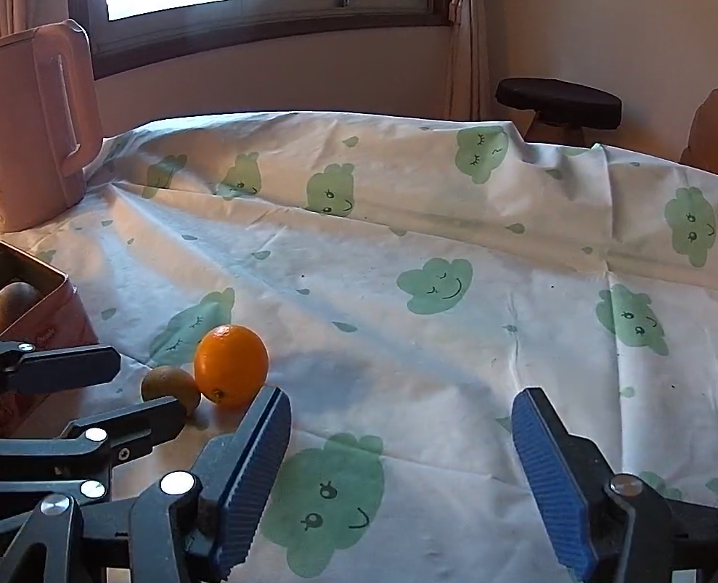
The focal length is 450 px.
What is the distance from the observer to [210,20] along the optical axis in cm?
117.9

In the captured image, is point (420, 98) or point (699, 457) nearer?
point (699, 457)

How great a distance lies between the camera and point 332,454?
0.18 meters

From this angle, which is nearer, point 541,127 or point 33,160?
point 33,160

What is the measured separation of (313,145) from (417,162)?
9.5cm

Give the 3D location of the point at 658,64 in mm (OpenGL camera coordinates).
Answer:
(1453, 1122, -1621)

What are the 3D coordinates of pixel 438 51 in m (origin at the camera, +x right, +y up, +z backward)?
(0.381, 1.216, -1.996)

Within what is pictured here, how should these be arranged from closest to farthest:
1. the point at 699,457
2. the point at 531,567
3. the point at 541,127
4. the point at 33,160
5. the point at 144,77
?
the point at 531,567, the point at 699,457, the point at 33,160, the point at 144,77, the point at 541,127

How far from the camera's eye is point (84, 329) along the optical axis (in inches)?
8.94

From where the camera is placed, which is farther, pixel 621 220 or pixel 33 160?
pixel 33 160

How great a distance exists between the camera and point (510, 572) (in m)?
0.13

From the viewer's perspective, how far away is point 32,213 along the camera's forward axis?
1.276ft

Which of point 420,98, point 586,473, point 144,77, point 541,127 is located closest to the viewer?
point 586,473

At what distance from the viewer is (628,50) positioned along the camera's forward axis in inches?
66.58

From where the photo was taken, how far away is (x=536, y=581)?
4.81 inches

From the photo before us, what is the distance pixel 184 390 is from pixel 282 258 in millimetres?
136

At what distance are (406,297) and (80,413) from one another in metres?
0.20

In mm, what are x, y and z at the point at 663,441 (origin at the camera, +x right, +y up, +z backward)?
(136, -70, -159)

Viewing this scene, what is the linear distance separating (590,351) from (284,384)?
15.9 centimetres

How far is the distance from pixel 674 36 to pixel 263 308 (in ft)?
7.69

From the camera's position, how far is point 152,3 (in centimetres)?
104.0

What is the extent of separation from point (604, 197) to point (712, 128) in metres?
1.26

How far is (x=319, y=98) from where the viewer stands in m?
1.58
